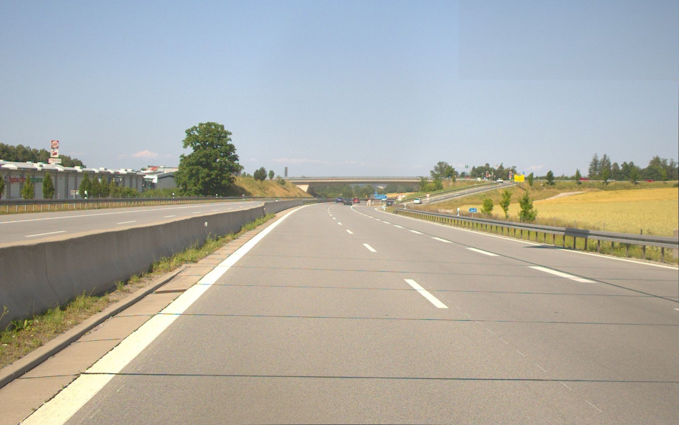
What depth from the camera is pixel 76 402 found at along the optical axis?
346 inches

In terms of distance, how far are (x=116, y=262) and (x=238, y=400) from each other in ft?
33.9

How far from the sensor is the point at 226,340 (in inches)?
501

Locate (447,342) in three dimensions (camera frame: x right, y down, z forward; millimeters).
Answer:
(1172, 1412, 12858)

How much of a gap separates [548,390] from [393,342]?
127 inches

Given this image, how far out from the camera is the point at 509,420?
8.40 m

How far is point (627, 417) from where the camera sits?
863 cm

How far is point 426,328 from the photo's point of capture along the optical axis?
1427 cm

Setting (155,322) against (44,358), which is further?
(155,322)

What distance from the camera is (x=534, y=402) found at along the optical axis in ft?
30.1

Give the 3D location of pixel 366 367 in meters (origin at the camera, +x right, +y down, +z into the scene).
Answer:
(0.27, 1.41, 10.78)

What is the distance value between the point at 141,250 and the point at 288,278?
8.77ft

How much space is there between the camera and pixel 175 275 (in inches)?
872

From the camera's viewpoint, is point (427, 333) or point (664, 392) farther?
point (427, 333)

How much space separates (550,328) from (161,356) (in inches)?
210

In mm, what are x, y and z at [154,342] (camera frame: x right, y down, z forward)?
(-1869, 1356, 12362)

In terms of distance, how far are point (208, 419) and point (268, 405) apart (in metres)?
0.67

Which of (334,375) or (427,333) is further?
(427,333)

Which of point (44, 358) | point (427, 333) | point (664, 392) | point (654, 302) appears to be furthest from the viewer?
point (654, 302)

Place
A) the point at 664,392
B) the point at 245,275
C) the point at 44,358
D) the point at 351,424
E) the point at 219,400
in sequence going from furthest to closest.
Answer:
the point at 245,275 → the point at 44,358 → the point at 664,392 → the point at 219,400 → the point at 351,424

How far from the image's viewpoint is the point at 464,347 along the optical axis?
12.5 meters

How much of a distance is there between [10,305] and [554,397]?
19.8ft

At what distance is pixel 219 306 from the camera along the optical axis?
16.3 m
